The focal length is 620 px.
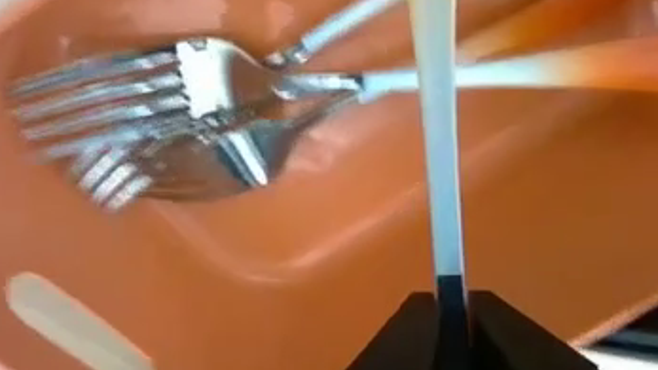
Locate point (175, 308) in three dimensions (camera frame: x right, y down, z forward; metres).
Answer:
(-0.047, 0.038, 0.193)

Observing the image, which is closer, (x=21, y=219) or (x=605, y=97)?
(x=21, y=219)

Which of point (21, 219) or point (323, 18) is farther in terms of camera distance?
point (323, 18)

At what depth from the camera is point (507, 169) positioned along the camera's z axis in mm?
211

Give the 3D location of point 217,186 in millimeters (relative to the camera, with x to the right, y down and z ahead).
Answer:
(-35, 1, 203)

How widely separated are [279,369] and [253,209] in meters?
0.06

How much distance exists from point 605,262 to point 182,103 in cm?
13.3

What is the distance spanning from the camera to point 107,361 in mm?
160

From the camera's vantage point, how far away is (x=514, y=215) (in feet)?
0.65

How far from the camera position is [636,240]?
6.71 inches

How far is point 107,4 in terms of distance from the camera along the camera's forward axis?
0.18 meters

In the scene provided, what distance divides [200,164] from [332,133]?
0.144 ft

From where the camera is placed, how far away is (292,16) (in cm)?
18.8

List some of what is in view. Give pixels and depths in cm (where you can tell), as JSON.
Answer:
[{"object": "orange plastic tray", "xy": [346, 298], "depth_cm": 21.5}, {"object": "orange-handled utensil", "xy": [431, 71]}]

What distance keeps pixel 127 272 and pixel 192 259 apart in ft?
0.10

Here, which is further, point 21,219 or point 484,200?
point 484,200

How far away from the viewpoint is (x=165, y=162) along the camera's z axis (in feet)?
0.64

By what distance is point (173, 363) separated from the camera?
0.587 feet
